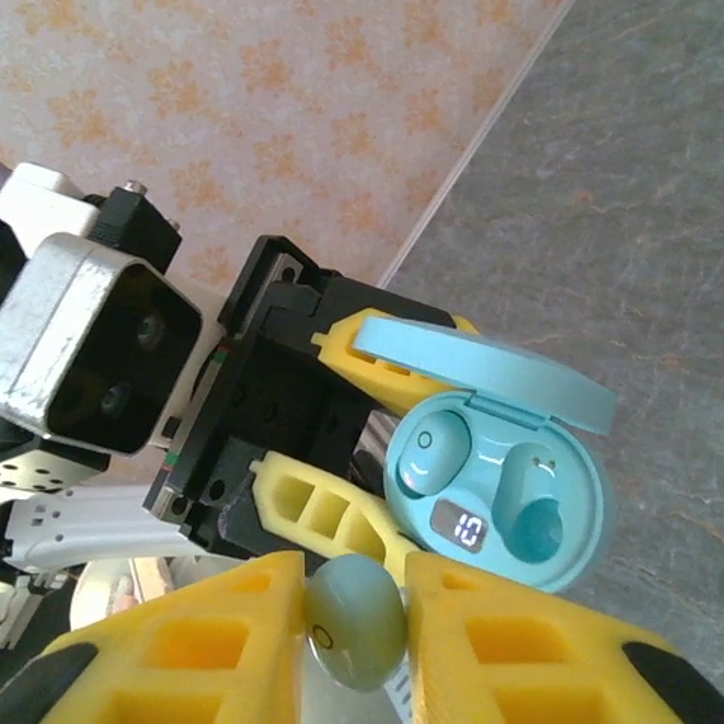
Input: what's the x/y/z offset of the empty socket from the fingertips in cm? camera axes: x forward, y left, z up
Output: (3.7, -3.8, 0.1)
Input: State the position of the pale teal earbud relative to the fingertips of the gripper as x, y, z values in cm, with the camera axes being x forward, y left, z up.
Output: (-0.6, 0.1, -0.4)
